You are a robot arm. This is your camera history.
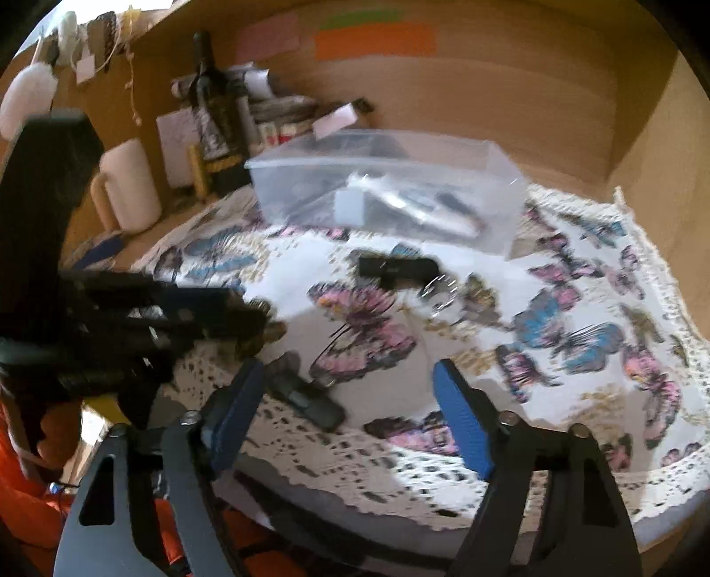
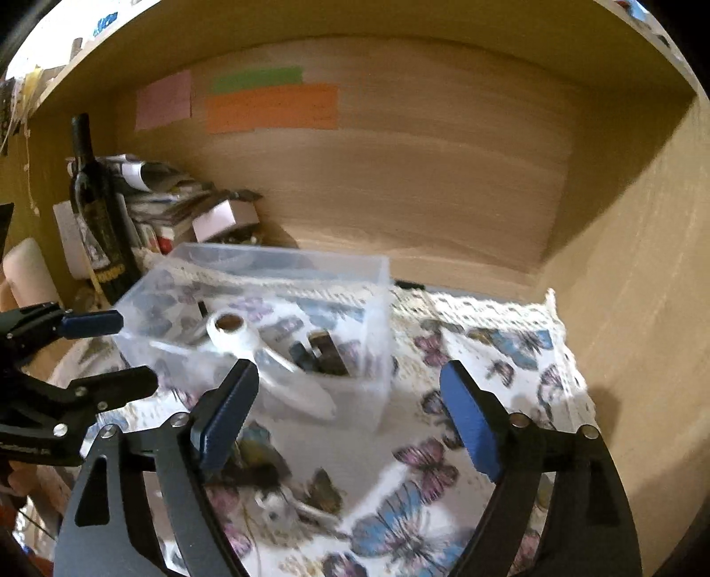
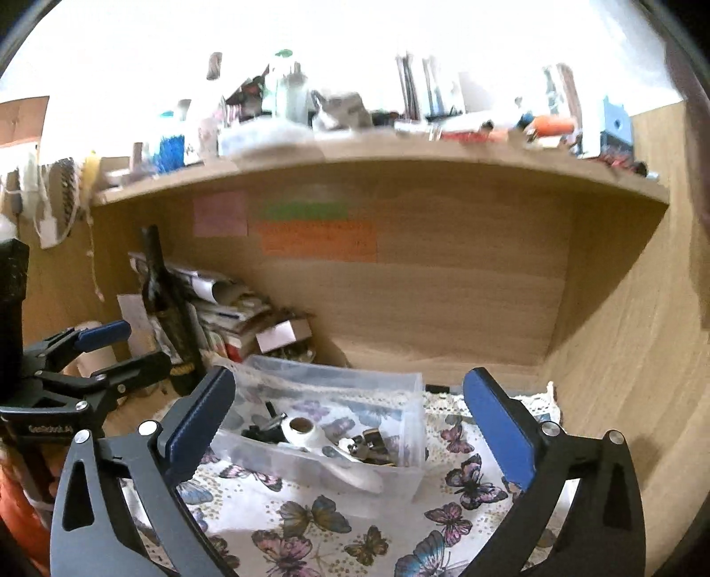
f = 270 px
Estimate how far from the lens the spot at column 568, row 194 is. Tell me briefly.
I'd say 29.0 centimeters.
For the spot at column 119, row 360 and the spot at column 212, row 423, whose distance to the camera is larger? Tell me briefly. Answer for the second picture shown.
The spot at column 119, row 360 is further away.
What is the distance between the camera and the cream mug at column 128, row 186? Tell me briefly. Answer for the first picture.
About 29.9 centimeters.
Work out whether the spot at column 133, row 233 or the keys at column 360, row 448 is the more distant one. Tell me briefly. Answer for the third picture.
The spot at column 133, row 233, it's more distant.
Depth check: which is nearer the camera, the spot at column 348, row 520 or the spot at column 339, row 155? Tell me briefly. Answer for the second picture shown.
That would be the spot at column 348, row 520.
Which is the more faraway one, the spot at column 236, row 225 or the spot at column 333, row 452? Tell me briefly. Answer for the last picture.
The spot at column 236, row 225, it's more distant.
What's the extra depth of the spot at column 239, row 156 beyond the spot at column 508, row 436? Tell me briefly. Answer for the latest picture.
Close to 12.7 centimeters.
